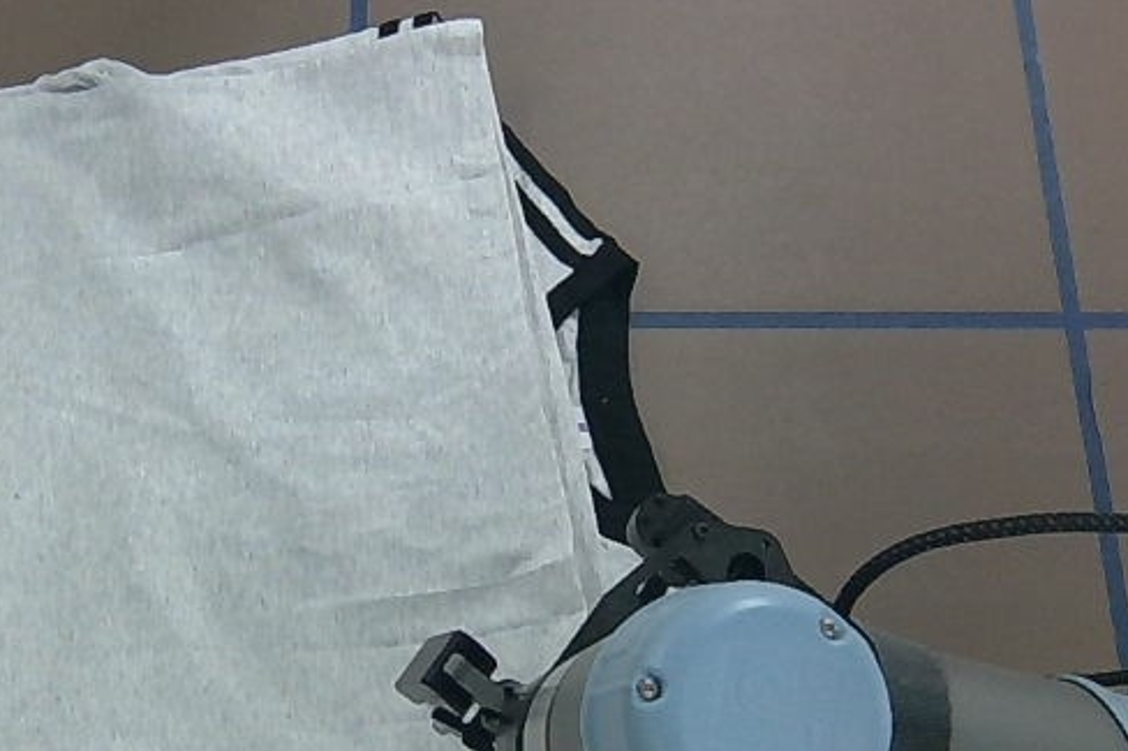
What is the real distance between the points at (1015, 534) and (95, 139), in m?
0.55
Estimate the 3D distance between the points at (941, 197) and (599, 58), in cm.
21.5
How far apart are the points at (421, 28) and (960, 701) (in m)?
0.59
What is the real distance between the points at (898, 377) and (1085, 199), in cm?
16.5
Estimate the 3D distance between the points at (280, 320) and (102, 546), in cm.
16.0
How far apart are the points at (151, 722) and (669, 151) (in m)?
0.44
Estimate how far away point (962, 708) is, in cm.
46.5
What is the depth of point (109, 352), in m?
0.89
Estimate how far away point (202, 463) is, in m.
0.86
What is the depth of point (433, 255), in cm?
90.3
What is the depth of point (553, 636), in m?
0.83
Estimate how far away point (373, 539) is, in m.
0.84
